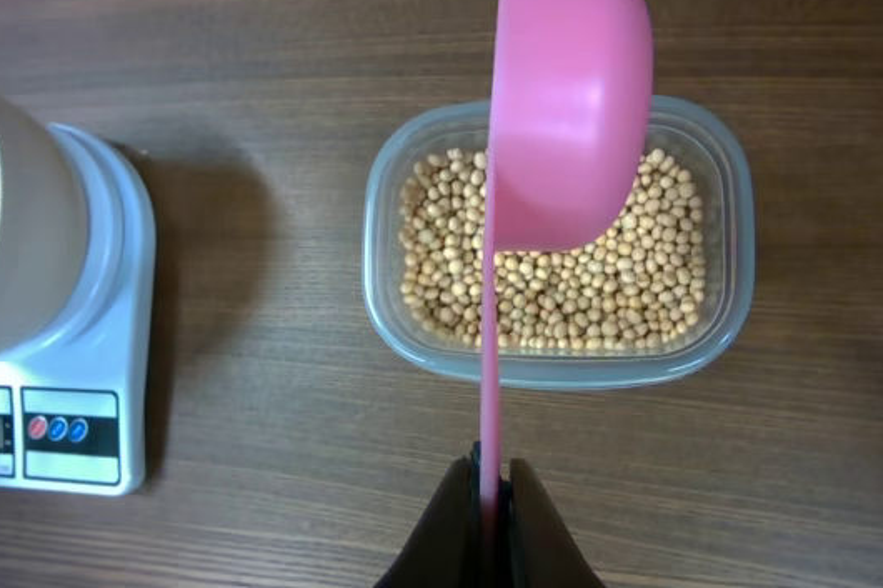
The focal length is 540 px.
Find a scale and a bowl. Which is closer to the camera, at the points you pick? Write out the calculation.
Scale: at (55, 393), depth ≈ 31.3 cm
Bowl: at (37, 249), depth ≈ 25.3 cm
Compare the depths: 25.3 < 31.3
Answer: bowl
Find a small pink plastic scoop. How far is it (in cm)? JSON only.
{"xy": [573, 45], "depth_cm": 10.8}
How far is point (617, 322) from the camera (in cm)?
24.9
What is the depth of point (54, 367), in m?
0.313
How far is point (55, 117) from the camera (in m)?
0.358
